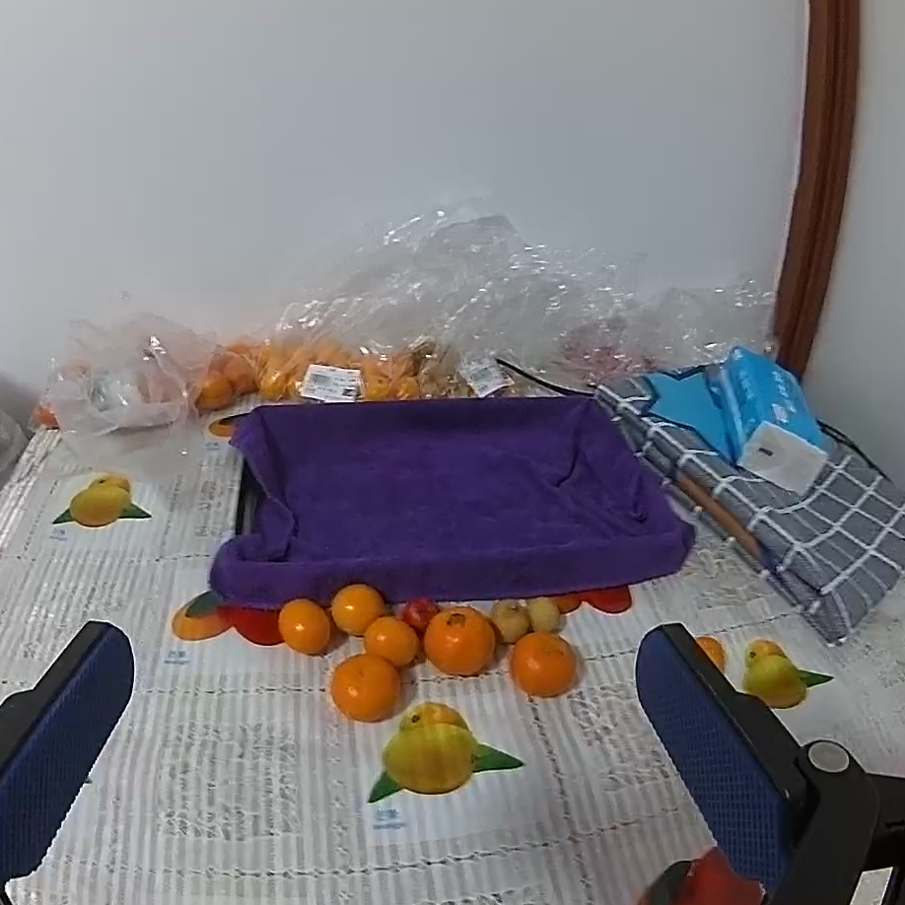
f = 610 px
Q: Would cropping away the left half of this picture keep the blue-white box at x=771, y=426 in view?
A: Yes
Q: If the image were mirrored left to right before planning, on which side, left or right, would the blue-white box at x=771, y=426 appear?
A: Left
